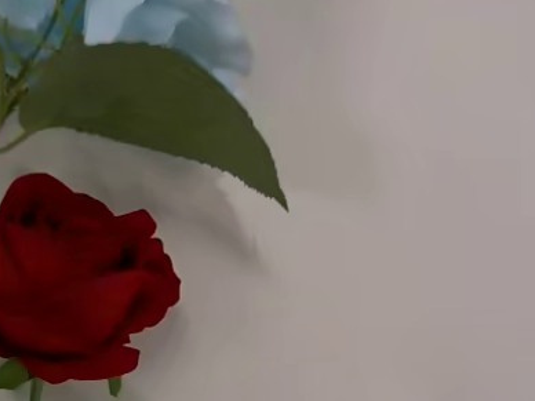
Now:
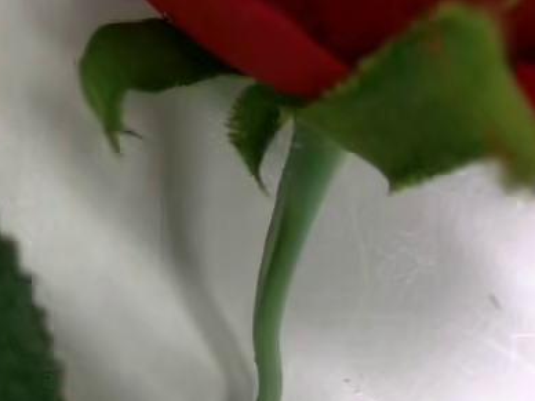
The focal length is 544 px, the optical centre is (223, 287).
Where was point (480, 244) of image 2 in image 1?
[134, 389]
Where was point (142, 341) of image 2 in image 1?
out of view
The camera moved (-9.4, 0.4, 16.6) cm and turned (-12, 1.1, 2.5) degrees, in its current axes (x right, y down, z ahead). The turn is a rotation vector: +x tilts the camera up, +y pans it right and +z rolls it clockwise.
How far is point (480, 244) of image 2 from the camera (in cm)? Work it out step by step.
In image 1: (134, 389)
Lens distortion: small
Corrected for the turn = (134, 389) rotated by (12, -1.1, -2.5) degrees = (127, 278)
Disparity in x = 127 - 480 = -353 px
Pixels from centre = 127 - 223 = -96 px
Depth = (focal length * move right - pixels from centre * move ahead) / disparity = (544 * (-9.4) - (-96) * 16.6) / (-353) = (-5113.6 - (-1593.6)) / (-353) = -3520 / (-353) = 10.0 cm
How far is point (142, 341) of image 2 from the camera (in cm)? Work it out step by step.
In image 1: out of view, so can't triangulate
Estimated depth ≈ 10.0 cm
